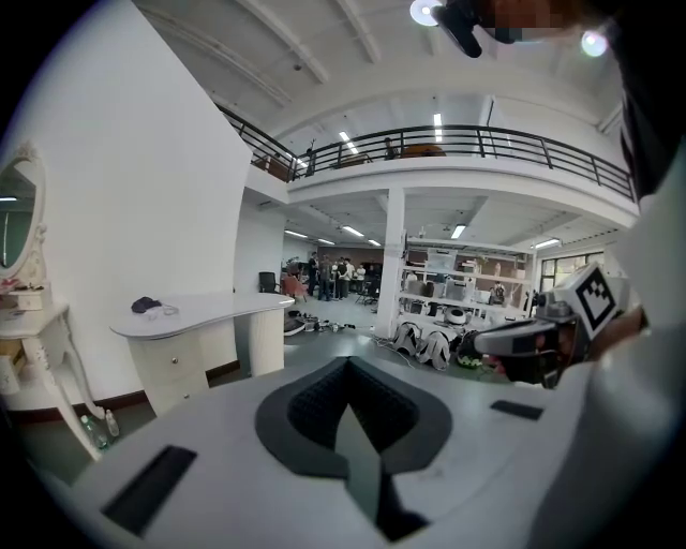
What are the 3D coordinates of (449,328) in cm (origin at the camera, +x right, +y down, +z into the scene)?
(176.6, 90.4, 239.1)

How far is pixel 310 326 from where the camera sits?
2930 millimetres

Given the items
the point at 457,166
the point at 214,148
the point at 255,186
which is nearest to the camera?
the point at 214,148

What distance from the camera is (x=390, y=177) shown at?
2738 millimetres

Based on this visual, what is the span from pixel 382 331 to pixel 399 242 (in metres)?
1.672

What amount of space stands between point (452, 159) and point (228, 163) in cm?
320.2

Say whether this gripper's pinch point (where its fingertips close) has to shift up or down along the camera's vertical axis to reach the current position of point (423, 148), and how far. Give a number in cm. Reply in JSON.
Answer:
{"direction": "up", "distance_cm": 268.3}

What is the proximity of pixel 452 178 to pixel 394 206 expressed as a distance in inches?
44.50

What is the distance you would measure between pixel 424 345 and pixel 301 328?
6.660 ft

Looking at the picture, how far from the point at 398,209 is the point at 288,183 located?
3160 mm

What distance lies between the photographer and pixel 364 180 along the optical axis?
3002 millimetres

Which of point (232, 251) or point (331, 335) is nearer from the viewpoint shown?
point (232, 251)

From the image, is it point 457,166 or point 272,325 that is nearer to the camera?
point 272,325

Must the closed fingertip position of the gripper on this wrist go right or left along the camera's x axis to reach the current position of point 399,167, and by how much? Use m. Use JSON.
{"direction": "right", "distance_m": 0.971}

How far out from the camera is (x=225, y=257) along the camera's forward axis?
1353mm

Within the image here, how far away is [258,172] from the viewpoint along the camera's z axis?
329.4cm

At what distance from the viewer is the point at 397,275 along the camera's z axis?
277.5 cm

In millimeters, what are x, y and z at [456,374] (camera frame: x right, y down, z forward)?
(1471, 1323, 1700)

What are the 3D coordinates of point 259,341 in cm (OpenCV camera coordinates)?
(-73.8, 57.3, 124.6)

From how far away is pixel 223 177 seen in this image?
1.182m

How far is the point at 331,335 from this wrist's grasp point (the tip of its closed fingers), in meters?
2.967

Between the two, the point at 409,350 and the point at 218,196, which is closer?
the point at 218,196

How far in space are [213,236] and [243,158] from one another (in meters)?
0.886

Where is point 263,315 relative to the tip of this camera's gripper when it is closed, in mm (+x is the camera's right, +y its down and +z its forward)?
(-694, 284, 1133)

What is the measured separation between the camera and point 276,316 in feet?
4.444

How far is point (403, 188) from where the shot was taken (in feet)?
8.676

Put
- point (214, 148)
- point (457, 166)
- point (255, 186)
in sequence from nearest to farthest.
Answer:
point (214, 148) < point (457, 166) < point (255, 186)
